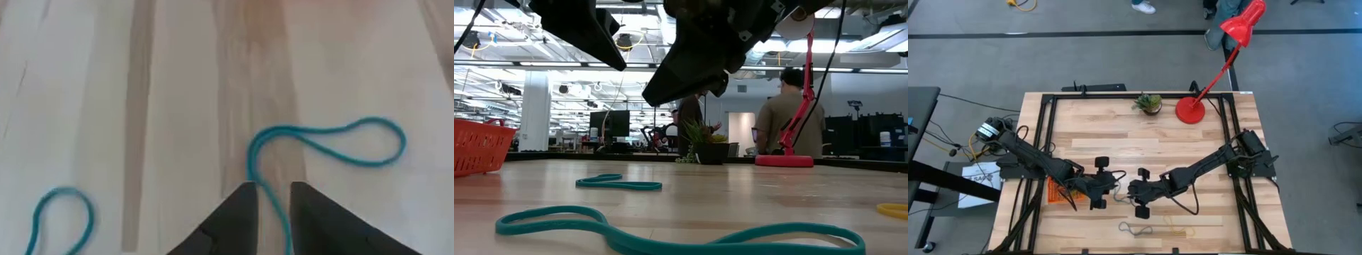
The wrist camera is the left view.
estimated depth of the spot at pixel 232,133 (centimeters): 21.1
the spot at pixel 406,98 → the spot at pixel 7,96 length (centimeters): 25.0
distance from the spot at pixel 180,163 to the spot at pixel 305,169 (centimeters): 6.9
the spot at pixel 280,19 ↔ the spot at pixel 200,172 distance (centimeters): 11.7
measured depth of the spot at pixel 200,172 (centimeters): 20.2
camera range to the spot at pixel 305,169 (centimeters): 19.4
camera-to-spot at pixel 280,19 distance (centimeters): 24.5
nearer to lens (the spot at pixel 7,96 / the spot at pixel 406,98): spot at pixel 406,98
